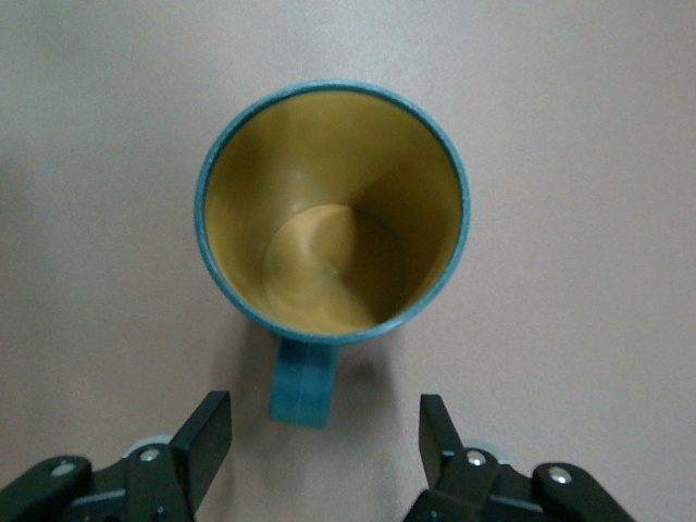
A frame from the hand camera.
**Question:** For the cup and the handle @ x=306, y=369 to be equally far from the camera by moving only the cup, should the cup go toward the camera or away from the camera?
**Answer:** toward the camera

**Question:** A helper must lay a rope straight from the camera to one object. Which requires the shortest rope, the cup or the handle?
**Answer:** the handle

